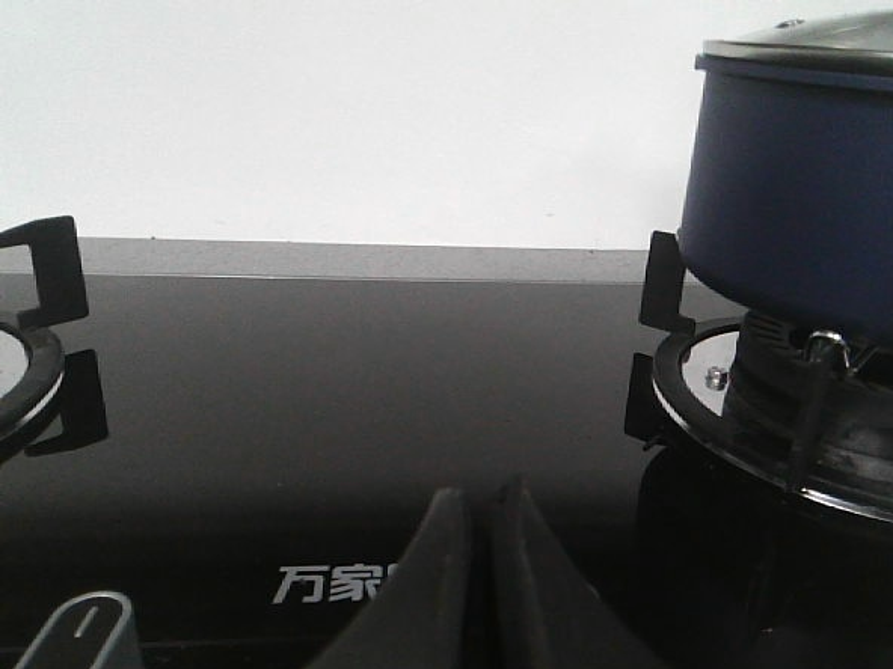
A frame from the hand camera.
The side of the image the silver knob near (68,663) must move toward to reach the pot near (830,198) is the right.
Toward the pot near (830,198), the silver knob near (68,663) must move in the image in this vertical direction: up.
the depth move for the pot near (830,198) to reach the silver knob near (68,663), relative to the camera, is closer
